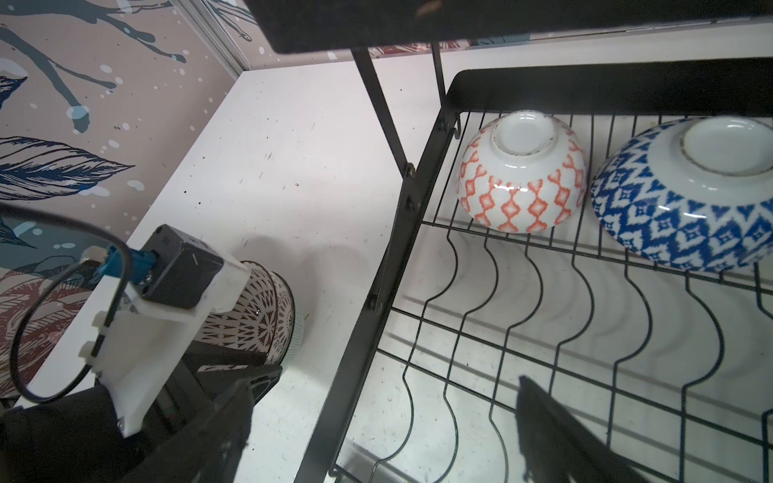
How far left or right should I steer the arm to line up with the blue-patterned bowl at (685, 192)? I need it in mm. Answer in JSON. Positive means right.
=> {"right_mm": 198}
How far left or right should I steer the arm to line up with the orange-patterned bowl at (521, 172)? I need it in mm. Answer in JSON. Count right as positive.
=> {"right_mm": 109}
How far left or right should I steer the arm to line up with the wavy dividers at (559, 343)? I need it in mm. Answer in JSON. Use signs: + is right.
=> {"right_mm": 133}
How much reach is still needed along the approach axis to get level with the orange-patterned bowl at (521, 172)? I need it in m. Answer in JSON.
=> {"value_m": 0.158}
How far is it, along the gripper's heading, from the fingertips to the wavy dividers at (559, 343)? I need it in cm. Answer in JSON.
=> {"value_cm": 9.1}
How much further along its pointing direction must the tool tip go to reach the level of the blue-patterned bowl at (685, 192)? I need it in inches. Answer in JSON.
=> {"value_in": 4.4}
